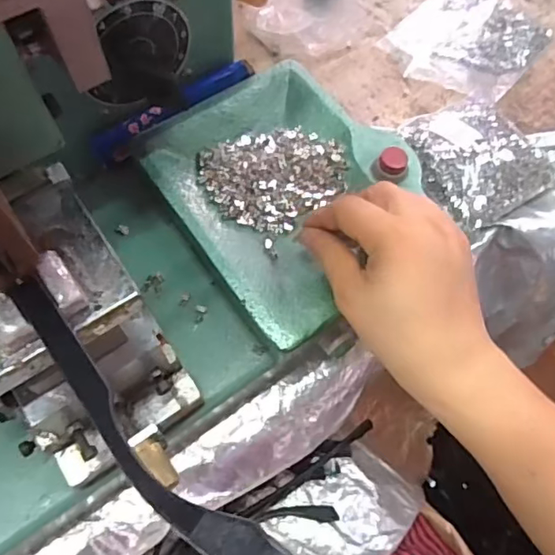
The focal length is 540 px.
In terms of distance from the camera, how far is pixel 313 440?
16.53 inches

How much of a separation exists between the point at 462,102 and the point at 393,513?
1.236 feet

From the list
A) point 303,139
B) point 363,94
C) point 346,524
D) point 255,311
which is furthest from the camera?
point 363,94

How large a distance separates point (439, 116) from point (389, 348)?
0.902 feet

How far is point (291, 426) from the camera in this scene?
0.40 m

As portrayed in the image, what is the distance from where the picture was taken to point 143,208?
40.8cm

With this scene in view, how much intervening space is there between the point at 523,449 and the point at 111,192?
1.058 ft

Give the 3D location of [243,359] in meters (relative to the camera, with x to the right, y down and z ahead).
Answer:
(-0.022, 0.055, 0.364)

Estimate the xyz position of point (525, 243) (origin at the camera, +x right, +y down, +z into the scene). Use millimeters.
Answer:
(212, -29, 462)

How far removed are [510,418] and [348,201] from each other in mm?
145

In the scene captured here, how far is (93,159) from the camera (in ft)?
1.32

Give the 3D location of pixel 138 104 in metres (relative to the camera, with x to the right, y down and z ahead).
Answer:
(-0.098, -0.123, 0.380)

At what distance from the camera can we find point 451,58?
54.1cm

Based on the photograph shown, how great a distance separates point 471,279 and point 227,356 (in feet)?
0.53

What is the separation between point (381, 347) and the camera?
0.987ft

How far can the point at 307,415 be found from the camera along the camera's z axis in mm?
406

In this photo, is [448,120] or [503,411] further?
[448,120]

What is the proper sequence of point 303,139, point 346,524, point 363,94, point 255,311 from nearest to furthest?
point 255,311, point 303,139, point 346,524, point 363,94

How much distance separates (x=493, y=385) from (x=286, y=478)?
253 mm

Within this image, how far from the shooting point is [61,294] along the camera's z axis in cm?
21.3

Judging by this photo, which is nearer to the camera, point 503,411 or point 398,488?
point 503,411

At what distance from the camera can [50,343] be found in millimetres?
201

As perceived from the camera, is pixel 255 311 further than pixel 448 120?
No
